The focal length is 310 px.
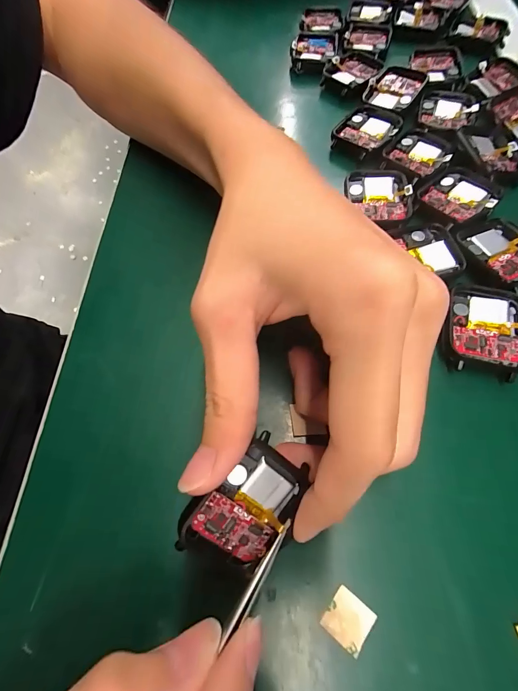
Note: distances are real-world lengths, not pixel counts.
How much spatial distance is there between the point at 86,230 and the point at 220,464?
1.37 m

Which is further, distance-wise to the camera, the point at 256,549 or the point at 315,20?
the point at 315,20

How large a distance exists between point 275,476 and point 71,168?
1.73 meters

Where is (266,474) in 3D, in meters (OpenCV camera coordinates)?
(0.003, 0.048, 0.115)

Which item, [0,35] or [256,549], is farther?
[0,35]

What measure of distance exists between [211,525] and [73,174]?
1.71 m

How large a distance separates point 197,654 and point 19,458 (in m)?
0.28

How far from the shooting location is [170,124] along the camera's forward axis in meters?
0.17

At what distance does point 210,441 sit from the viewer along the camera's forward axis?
0.10 m

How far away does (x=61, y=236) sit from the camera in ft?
3.96

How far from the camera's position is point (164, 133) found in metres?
0.18

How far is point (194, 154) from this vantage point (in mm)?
166

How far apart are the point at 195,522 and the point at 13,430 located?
264mm

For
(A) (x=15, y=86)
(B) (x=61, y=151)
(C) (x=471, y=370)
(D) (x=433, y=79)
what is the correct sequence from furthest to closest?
(B) (x=61, y=151) > (D) (x=433, y=79) > (A) (x=15, y=86) > (C) (x=471, y=370)

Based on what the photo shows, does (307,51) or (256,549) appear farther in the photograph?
(307,51)

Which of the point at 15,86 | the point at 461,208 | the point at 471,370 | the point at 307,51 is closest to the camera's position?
the point at 471,370

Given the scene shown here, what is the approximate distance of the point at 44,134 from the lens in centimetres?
137.3

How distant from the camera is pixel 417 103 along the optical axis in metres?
0.22

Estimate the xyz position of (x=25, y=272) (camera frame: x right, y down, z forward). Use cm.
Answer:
(-85.9, -26.8, 114.1)

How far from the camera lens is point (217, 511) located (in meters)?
0.11

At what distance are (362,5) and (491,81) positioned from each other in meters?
0.15

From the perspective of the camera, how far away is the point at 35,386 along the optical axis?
0.29 meters

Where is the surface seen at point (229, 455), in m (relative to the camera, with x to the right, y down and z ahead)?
(-0.010, 0.036, 0.102)
